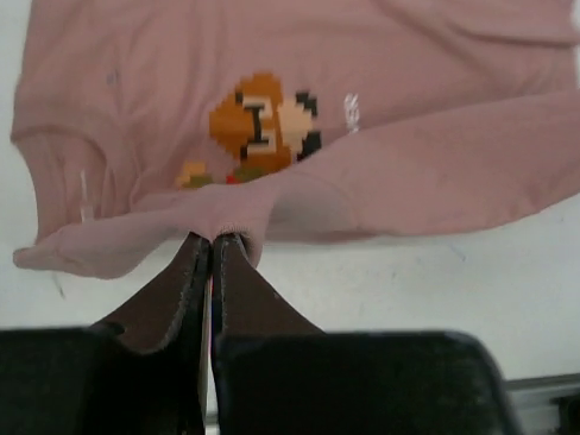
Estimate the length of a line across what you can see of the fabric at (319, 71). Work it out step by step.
Real span ≈ 60.0 cm
Opposite edges: (21, 71), (575, 71)
Span in the image = 575 − 21 = 554 px
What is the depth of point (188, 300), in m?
0.088
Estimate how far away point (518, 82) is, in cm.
51.7
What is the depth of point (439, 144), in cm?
41.6
